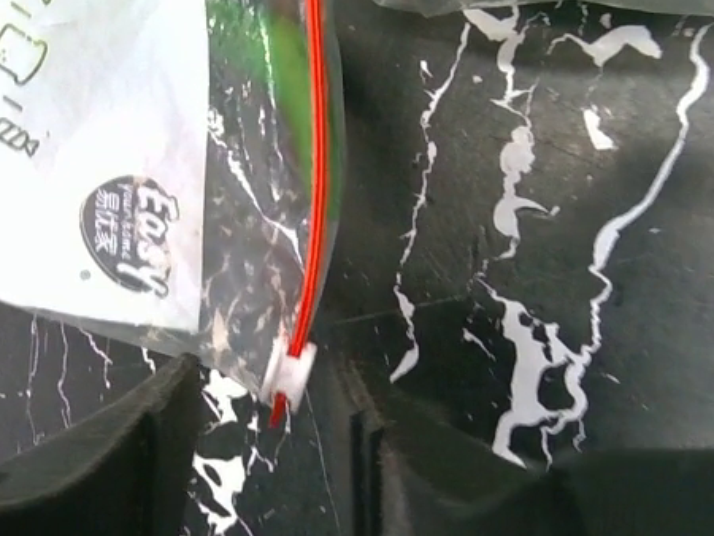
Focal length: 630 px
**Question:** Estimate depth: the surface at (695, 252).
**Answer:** Approx. 15.7 cm.

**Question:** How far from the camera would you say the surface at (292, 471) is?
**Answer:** Approx. 20.6 cm.

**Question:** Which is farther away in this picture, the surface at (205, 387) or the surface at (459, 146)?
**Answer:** The surface at (205, 387).

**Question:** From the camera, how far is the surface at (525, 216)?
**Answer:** Approx. 17.0 cm.

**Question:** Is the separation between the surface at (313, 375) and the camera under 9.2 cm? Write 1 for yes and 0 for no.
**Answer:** 0

